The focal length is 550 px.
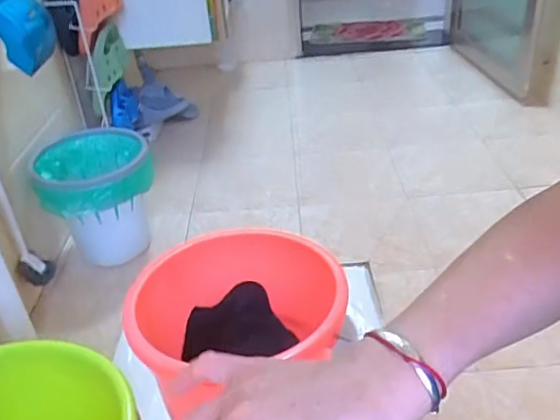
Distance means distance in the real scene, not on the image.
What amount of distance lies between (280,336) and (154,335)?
217 millimetres

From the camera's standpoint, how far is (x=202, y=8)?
5.742ft

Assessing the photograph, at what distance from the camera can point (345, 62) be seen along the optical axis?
2.20 meters

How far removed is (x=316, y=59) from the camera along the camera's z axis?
2.37 metres

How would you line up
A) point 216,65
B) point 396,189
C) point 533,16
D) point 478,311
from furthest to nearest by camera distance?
point 216,65, point 533,16, point 396,189, point 478,311

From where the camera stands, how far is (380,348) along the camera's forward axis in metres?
0.31

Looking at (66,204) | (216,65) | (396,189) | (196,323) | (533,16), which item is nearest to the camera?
(196,323)

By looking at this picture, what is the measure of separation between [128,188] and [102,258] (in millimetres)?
212

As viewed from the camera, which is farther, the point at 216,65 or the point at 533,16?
the point at 216,65

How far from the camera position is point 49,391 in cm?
71.7

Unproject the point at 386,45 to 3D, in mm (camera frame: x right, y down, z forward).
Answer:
(461, -711, 2362)

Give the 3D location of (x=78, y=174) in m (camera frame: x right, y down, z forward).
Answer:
(-0.486, -0.086, 1.318)

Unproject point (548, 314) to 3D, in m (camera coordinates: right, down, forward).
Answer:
(0.171, 0.067, 0.348)

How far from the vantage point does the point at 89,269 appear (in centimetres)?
133.9

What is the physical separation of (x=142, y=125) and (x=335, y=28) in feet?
3.93

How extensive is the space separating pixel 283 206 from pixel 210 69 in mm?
1155

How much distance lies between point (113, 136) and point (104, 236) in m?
0.25

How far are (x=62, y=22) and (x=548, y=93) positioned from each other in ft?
5.38

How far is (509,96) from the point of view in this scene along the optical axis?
2.01 metres

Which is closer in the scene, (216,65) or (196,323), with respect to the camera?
(196,323)

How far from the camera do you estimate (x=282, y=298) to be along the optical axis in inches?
36.65

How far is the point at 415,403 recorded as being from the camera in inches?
11.45

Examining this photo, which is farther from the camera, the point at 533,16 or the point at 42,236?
the point at 533,16
